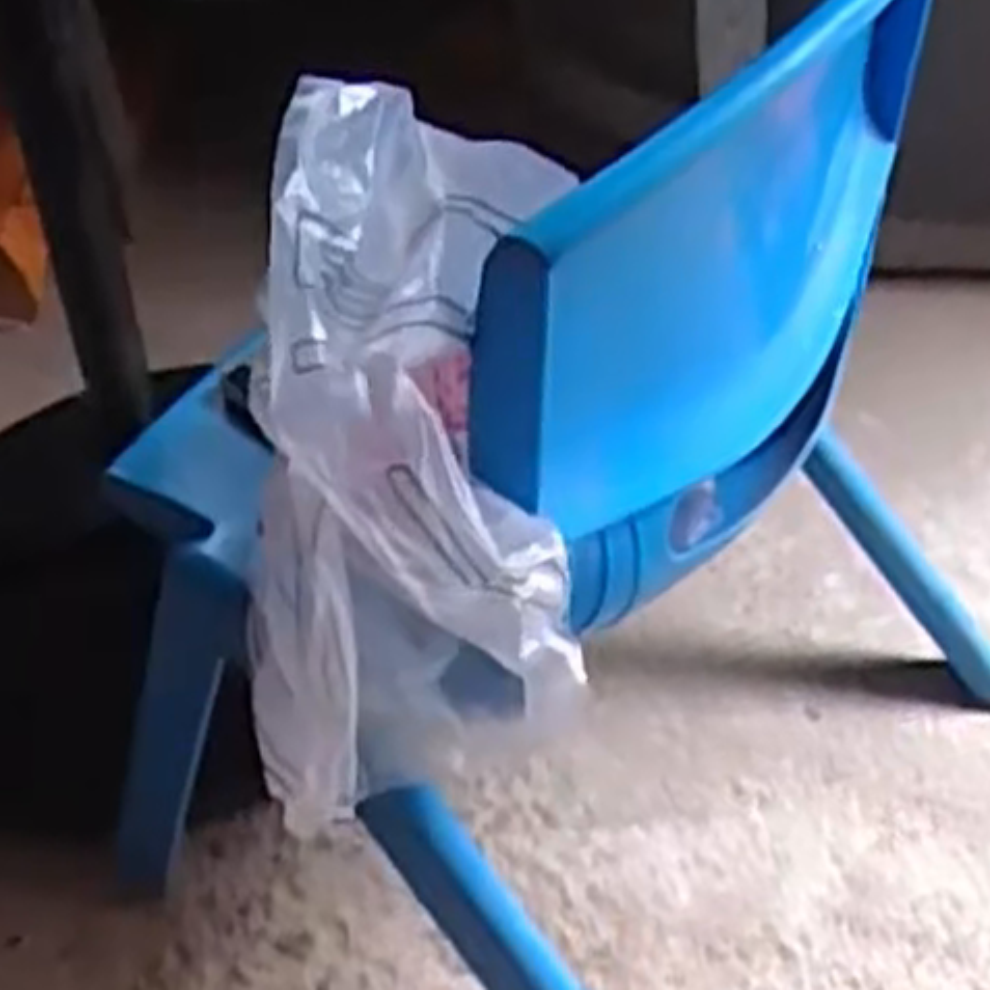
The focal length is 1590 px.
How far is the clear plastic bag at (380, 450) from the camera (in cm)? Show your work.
Edge pixels: (308, 74), (322, 831)
True span ≈ 25.4 cm
Span in pixels = sqrt((322 - 308)^2 + (831 - 74)^2) = 757 px
Depth = focal length * true span / span in pixels = 1590 * 25.4 / 757 = 53.4 cm
